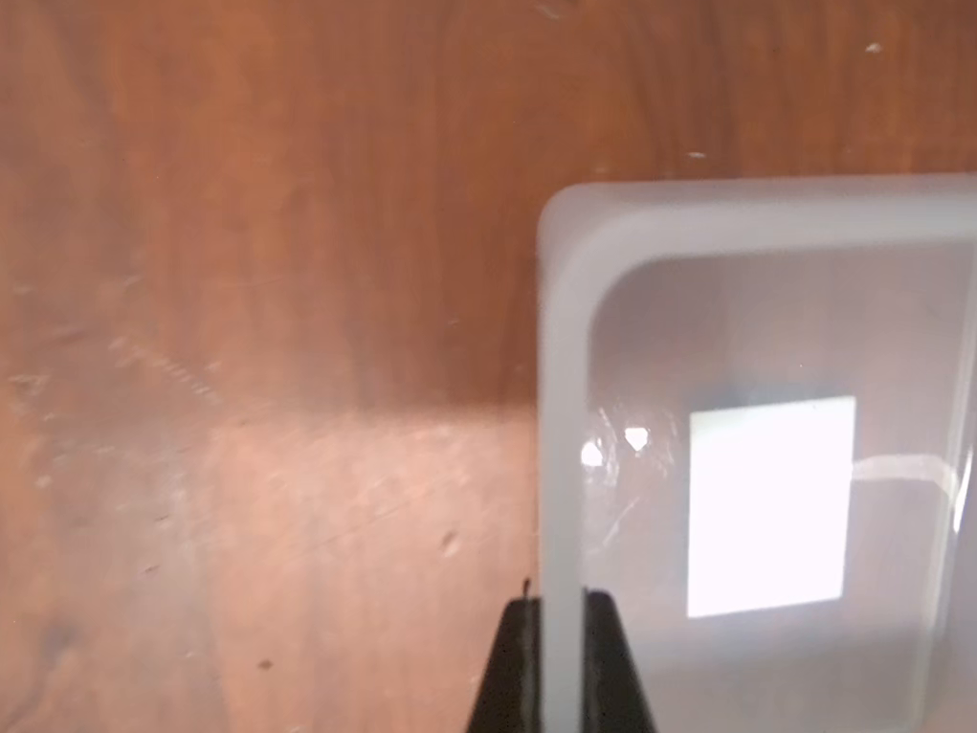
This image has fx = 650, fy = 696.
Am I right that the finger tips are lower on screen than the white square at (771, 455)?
yes
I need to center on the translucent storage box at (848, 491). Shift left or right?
right
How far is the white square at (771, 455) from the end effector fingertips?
65 mm
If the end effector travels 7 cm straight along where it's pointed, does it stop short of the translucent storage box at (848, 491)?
no
